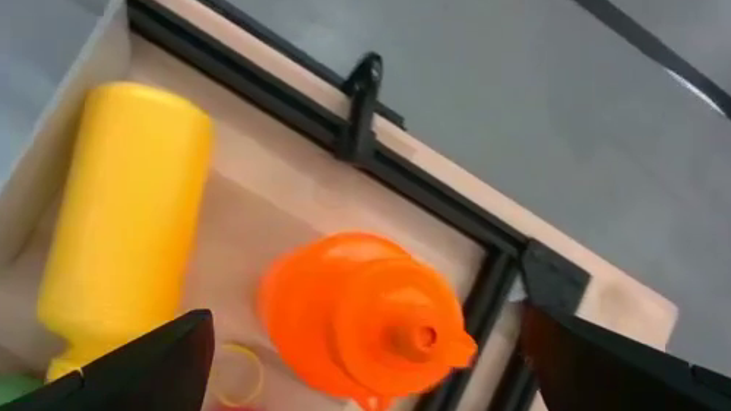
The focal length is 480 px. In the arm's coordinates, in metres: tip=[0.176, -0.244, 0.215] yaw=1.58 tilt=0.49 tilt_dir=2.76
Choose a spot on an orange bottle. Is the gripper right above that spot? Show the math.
Orange bottle: at (358, 306)
Spot straight below the gripper: (341, 324)
Offset right in the image ≈ 0.005 m
Offset up in the image ≈ 0.006 m
Image right, in the arm's axes = (cos(yaw), sin(yaw)) = (cos(1.58), sin(1.58)) = (-0.009, 1.000)
Image up, in the arm's axes = (-sin(yaw), cos(yaw)) = (-1.000, -0.009)
Move = offset right · image right + offset up · image up = 0.005 · (-0.009, 1.000) + 0.006 · (-1.000, -0.009) = (-0.006, 0.005) m
Target = tip + move = (0.176, -0.244) + (-0.006, 0.005) = (0.170, -0.239) m
Length of the move = √((-0.006)² + 0.005²) = 0.008 m
Lined up (within 0.02 m)? 0.008 < 0.02, so yes
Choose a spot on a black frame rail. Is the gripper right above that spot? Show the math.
Black frame rail: at (518, 256)
Spot straight below the gripper: (341, 324)
Offset right in the image ≈ 0.168 m
Offset up in the image ≈ 0.039 m
Image right, in the arm's axes = (cos(yaw), sin(yaw)) = (cos(1.58), sin(1.58)) = (-0.009, 1.000)
Image up, in the arm's axes = (-sin(yaw), cos(yaw)) = (-1.000, -0.009)
Move = offset right · image right + offset up · image up = 0.168 · (-0.009, 1.000) + 0.039 · (-1.000, -0.009) = (-0.041, 0.168) m
Target = tip + move = (0.176, -0.244) + (-0.041, 0.168) = (0.135, -0.076) m
Length of the move = √((-0.041)² + 0.168²) = 0.173 m
Lined up (within 0.02 m)? 0.173 ≥ 0.02, so no
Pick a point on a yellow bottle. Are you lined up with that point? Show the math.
Yellow bottle: at (127, 217)
Spot straight below the gripper: (341, 324)
Offset right in the image ≈ -0.090 m
Offset up in the image ≈ 0.050 m
Image right, in the arm's axes = (cos(yaw), sin(yaw)) = (cos(1.58), sin(1.58)) = (-0.009, 1.000)
Image up, in the arm's axes = (-sin(yaw), cos(yaw)) = (-1.000, -0.009)
Move = offset right · image right + offset up · image up = -0.090 · (-0.009, 1.000) + 0.050 · (-1.000, -0.009) = (-0.049, -0.090) m
Target = tip + move = (0.176, -0.244) + (-0.049, -0.090) = (0.127, -0.334) m
Length of the move = √((-0.049)² + (-0.090)²) = 0.102 m
Lined up (within 0.02 m)? 0.102 ≥ 0.02, so no
